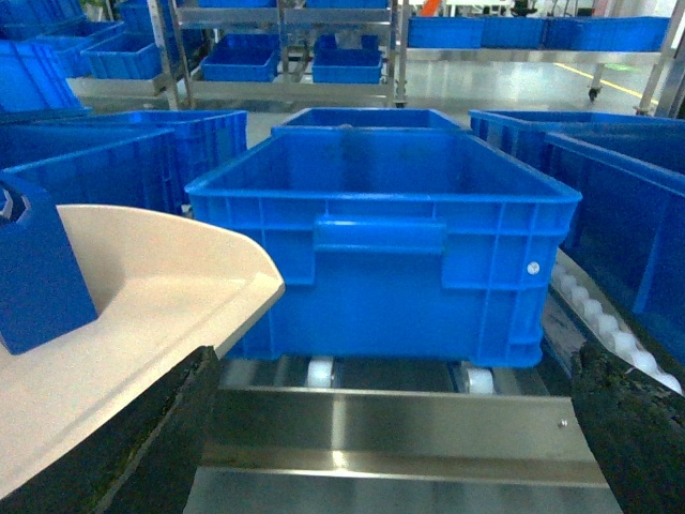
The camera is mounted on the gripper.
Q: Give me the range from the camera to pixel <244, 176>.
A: It's 495mm away.
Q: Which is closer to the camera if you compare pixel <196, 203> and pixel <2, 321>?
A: Pixel <2, 321> is the nearer one.
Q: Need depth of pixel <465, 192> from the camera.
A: Its depth is about 692mm.
